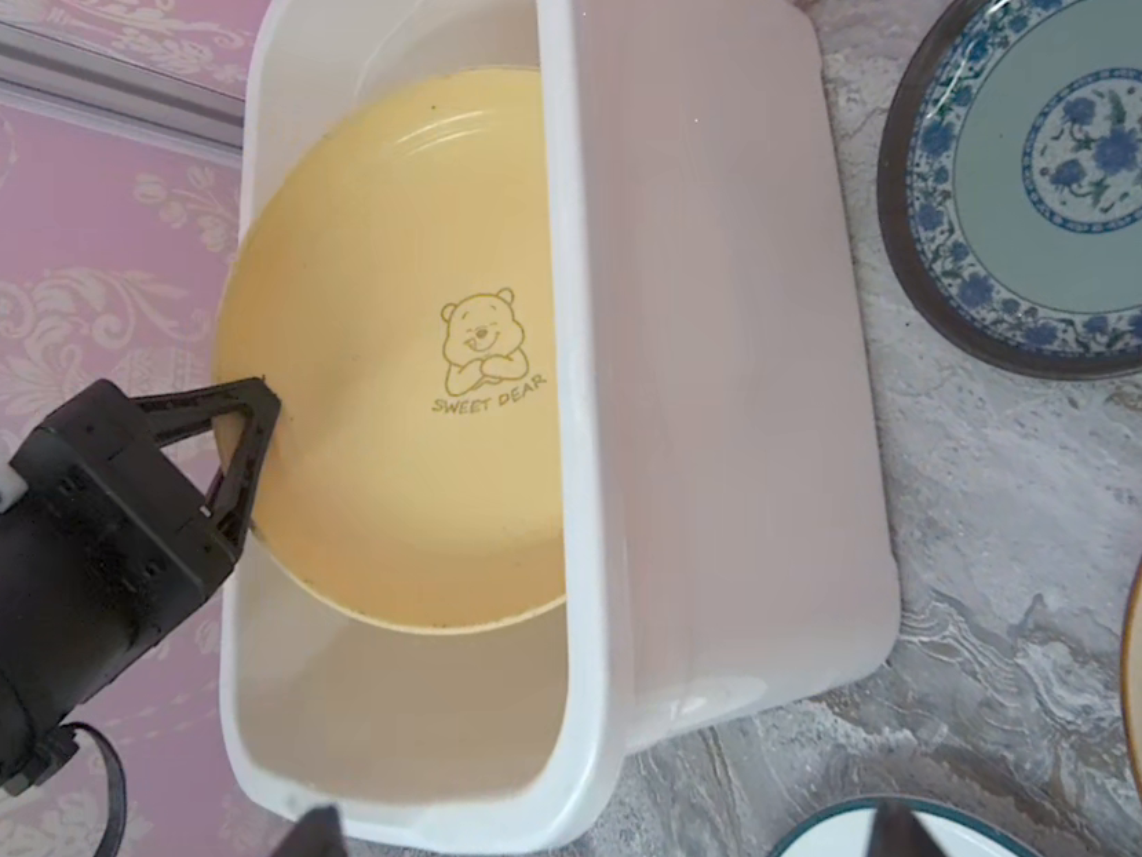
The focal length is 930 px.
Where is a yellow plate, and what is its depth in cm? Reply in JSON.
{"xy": [385, 312], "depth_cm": 37.7}
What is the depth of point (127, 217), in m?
0.689
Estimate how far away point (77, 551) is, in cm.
29.0
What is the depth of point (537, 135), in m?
0.354
